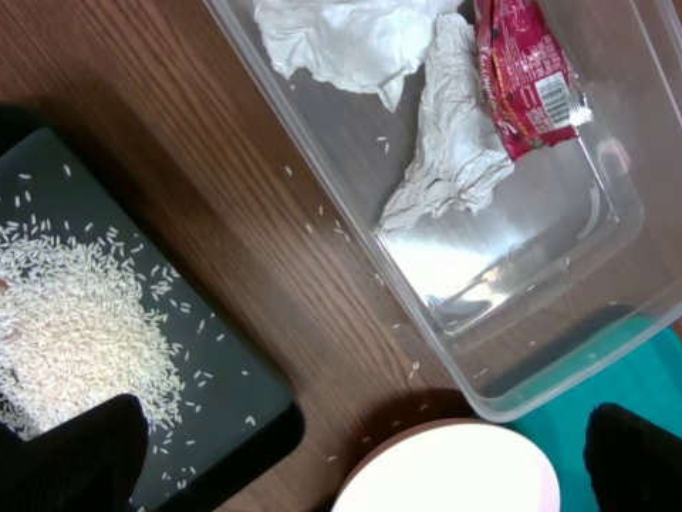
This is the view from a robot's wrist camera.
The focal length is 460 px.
How much left-right adjustment before the fingers are lined up with the plate located at (x=445, y=478)?
right: 6.2 cm

how much further forward from fingertips to the red wrapper located at (x=523, y=78)
approx. 22.9 cm

As viewed from the wrist camera, by how much is the plate located at (x=445, y=478) above or below the gripper's line?
down: 24.9 cm

Along the direction of approach, how far does the plate located at (x=445, y=478) lie ahead of the tips?
approx. 18.2 cm

in gripper frame, up/down to the red wrapper located at (x=523, y=78)?
up: 4.6 cm

How far left/right must the TCP travel to sit in line with the red wrapper located at (x=523, y=78)?
right: 9.5 cm

